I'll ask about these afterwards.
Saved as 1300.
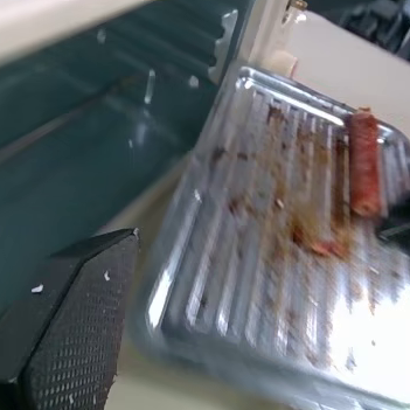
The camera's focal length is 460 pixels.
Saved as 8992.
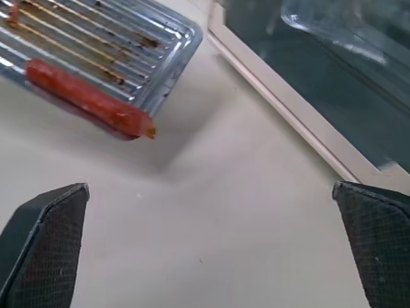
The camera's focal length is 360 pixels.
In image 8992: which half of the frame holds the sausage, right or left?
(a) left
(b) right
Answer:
a
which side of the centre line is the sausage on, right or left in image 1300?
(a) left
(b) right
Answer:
b
